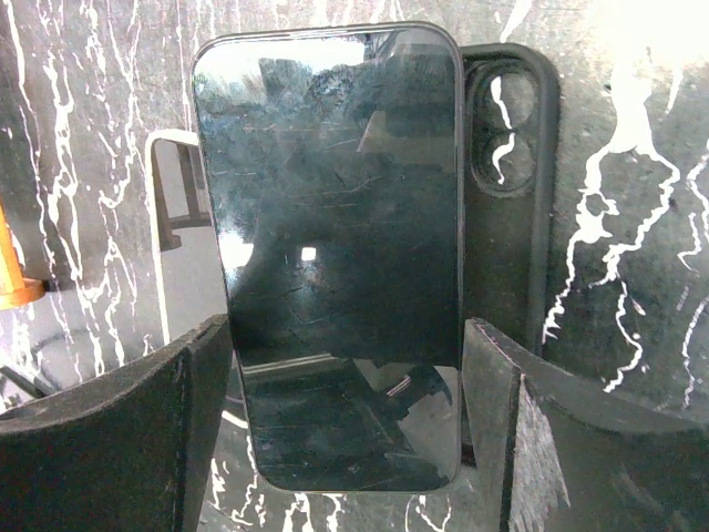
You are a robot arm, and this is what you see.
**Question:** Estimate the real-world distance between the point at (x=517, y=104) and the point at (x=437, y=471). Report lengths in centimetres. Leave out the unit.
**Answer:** 12.2

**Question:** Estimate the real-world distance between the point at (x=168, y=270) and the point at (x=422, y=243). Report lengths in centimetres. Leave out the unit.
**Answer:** 19.5

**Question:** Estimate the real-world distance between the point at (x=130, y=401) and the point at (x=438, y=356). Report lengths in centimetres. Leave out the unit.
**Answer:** 8.9

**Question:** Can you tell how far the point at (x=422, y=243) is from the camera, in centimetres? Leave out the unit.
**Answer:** 13.5

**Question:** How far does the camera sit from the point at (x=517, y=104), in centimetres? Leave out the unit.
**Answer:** 14.8

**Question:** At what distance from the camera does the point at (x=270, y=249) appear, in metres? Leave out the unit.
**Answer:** 0.141

